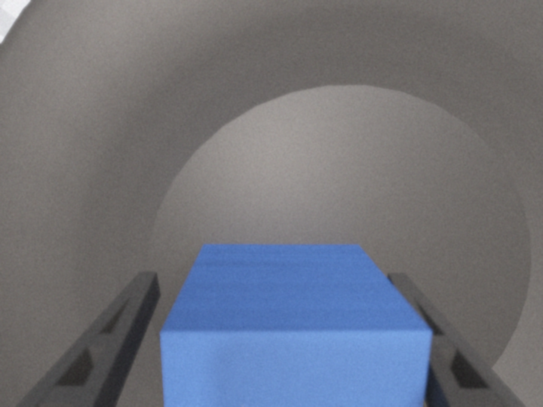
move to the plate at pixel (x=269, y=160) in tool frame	1 millimeter left, then 27 millimeters up, then 28 millimeters forward.
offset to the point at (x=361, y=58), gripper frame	27 millimeters right, then 57 millimeters up, then 34 millimeters forward.
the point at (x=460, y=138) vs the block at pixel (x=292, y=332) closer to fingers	The block at pixel (x=292, y=332).
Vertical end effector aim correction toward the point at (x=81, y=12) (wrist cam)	Up.
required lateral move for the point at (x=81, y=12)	Left.
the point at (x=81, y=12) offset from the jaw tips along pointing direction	19 millimeters.
